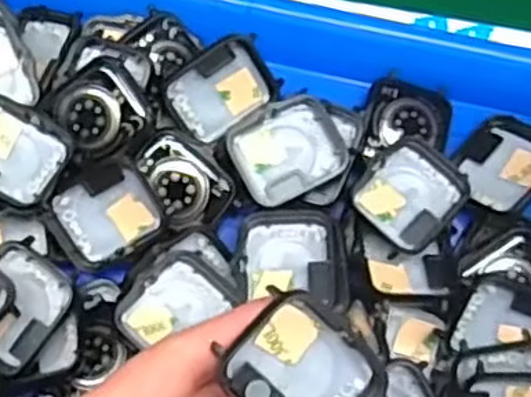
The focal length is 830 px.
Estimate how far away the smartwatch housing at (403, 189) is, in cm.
33.3
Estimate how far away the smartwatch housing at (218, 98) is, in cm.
34.1
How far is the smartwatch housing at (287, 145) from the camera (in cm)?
33.5
